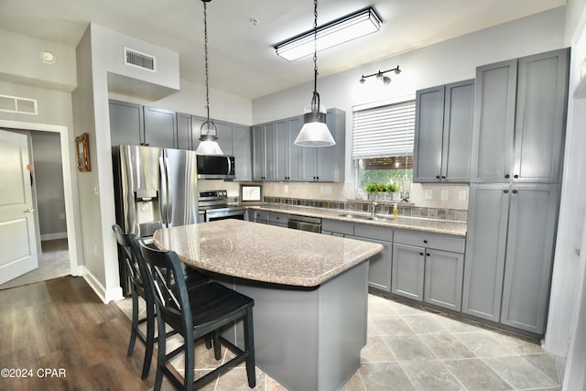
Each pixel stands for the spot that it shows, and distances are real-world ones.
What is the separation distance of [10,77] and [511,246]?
17.4ft

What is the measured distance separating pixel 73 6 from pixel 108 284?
9.16ft

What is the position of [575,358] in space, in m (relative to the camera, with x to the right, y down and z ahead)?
(1.53, 0.88, 1.37)

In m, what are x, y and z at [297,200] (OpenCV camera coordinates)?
(0.07, 0.08, 4.45)

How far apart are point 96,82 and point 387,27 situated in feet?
10.1

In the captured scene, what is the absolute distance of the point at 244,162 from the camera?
470 centimetres

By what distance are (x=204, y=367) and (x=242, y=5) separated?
9.87ft

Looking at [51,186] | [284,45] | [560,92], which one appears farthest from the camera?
[51,186]

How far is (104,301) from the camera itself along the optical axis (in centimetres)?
284

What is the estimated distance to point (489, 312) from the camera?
227 centimetres

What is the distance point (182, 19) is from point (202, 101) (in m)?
1.86

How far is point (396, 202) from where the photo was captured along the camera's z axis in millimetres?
3264

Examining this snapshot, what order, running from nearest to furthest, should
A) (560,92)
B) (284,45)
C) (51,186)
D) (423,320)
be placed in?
1. (560,92)
2. (423,320)
3. (284,45)
4. (51,186)

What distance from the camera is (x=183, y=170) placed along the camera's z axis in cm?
329

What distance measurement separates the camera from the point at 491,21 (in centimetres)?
248

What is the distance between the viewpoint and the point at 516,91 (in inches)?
82.5

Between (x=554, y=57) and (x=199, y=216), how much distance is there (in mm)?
3980

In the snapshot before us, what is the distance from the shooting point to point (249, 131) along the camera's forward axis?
4.79 m

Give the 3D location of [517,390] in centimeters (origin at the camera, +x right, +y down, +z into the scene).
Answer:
(146, 126, 163)

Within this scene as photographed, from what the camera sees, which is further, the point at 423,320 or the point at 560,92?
the point at 423,320

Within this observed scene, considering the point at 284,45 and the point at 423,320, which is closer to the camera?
the point at 423,320

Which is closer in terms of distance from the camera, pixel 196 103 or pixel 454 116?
pixel 454 116

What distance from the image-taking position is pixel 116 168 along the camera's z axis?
2846mm
